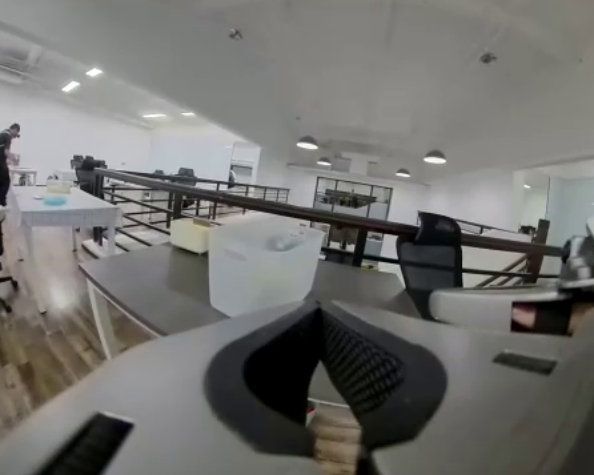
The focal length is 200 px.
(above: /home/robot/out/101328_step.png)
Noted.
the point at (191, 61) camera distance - 2.06 m
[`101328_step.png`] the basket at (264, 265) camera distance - 0.48 m
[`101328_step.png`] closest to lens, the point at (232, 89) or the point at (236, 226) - the point at (236, 226)
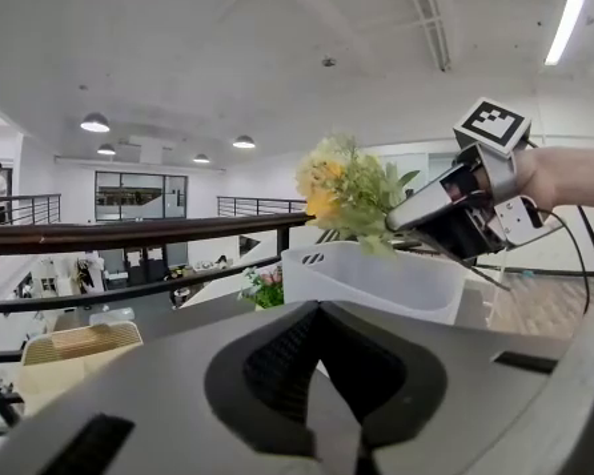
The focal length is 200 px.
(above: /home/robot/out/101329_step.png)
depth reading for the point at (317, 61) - 2.51 m
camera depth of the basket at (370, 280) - 0.52 m
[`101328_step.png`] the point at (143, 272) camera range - 0.64 m
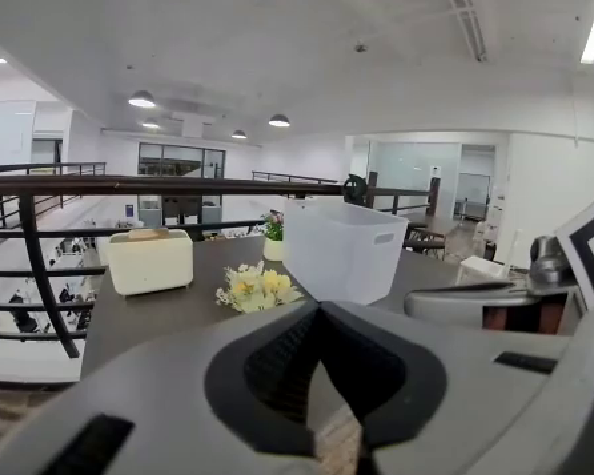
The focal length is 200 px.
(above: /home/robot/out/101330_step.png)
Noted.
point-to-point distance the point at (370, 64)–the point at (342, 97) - 0.99 m
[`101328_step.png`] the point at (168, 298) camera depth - 0.55 m
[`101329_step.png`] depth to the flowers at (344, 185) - 0.21 m
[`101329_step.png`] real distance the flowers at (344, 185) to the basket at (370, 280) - 0.38 m
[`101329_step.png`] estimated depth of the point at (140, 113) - 3.69 m
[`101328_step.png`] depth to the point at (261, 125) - 4.45 m
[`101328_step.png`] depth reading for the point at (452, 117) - 3.03 m
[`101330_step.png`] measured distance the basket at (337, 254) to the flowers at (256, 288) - 0.18 m
